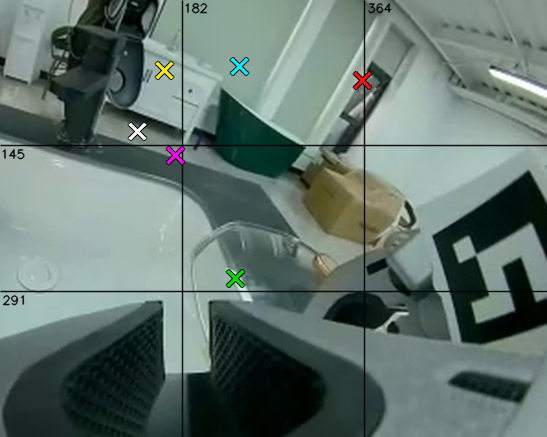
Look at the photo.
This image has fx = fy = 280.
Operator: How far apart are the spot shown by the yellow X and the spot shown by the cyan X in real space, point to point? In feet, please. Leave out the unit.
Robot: 3.7
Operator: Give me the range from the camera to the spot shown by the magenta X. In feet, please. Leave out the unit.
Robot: 7.8
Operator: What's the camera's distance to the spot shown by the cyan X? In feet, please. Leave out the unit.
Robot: 9.8
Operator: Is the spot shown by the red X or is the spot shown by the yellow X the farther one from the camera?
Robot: spot shown by the red X
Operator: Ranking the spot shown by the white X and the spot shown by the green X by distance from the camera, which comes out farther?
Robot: spot shown by the white X
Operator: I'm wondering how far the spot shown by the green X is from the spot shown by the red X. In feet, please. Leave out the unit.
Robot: 14.1
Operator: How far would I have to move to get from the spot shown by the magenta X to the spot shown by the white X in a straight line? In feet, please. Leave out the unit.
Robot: 1.5
